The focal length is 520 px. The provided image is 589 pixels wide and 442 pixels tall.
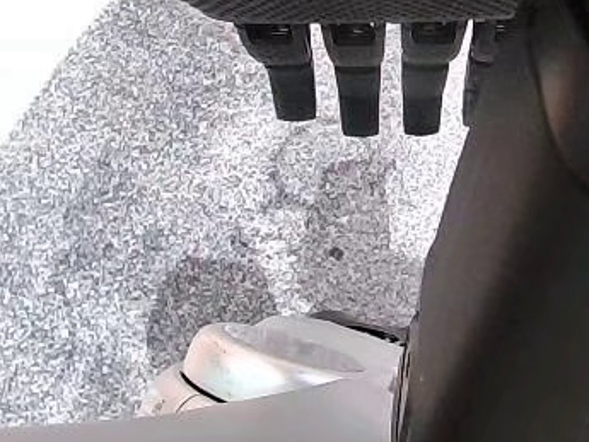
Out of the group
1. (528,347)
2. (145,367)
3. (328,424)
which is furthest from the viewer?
(145,367)

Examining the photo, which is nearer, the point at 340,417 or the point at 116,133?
the point at 340,417

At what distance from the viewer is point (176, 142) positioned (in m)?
0.52

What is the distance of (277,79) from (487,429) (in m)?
0.12

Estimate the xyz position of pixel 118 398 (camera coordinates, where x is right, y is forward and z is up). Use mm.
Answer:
(-144, 493, -149)

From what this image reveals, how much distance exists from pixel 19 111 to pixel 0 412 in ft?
0.87

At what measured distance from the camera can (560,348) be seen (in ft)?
0.19

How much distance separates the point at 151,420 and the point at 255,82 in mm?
438

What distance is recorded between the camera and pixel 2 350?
0.51 metres

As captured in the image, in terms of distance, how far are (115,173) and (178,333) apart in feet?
0.53

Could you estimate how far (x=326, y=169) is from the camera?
490 millimetres

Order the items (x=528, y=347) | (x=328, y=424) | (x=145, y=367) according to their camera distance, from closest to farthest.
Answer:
(x=528, y=347)
(x=328, y=424)
(x=145, y=367)

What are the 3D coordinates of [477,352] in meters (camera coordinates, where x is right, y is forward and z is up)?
(0.023, 0.065, -0.017)

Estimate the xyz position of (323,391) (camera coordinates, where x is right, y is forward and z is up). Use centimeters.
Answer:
(0.9, 15.8, -5.0)

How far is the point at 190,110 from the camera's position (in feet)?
1.72

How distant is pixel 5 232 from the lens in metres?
0.53

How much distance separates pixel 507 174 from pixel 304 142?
0.45 meters

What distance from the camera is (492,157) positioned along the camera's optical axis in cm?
5.8

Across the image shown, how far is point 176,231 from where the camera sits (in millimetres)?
512

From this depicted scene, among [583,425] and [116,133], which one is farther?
[116,133]

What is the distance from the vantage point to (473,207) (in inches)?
2.45

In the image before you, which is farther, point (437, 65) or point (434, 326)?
point (437, 65)

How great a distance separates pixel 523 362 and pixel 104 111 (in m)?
0.53
